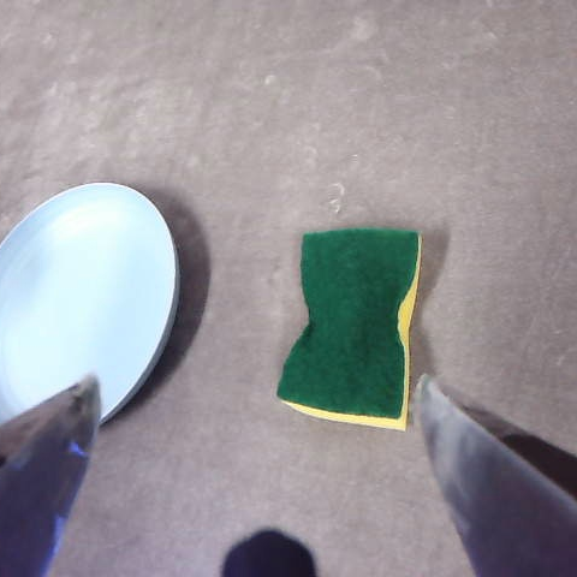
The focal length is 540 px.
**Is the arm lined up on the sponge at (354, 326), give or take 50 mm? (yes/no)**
no

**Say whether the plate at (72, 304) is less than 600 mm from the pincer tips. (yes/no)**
yes

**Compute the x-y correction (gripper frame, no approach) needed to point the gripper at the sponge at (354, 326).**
right 49 mm, down 48 mm

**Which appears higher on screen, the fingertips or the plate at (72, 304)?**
the plate at (72, 304)

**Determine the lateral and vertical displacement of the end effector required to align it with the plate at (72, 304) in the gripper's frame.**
left 144 mm, down 91 mm

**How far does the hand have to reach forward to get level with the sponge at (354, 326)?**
138 mm

